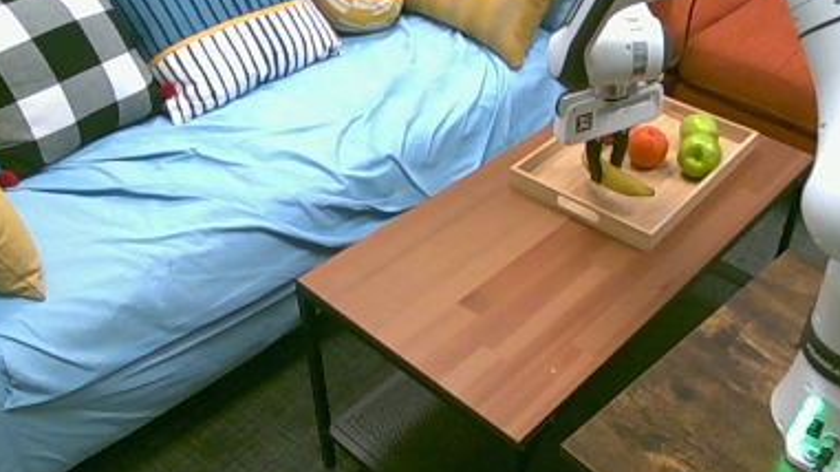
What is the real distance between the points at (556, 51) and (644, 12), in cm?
14.8
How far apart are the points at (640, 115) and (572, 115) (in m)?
0.143
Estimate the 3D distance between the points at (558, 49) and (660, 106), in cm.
29.5
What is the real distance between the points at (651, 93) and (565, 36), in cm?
27.2
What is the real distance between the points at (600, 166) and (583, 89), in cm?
24.5
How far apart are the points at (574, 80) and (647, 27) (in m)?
0.132
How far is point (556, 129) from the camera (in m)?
1.407
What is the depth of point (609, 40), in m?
1.238
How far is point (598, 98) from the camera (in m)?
1.392
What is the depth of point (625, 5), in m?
1.121
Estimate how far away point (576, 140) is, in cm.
140.5
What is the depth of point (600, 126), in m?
1.419
